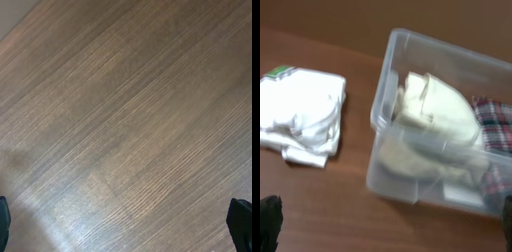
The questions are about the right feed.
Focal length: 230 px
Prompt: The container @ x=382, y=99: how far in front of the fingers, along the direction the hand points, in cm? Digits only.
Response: 15.6

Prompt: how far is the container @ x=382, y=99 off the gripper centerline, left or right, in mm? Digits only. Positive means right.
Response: -11

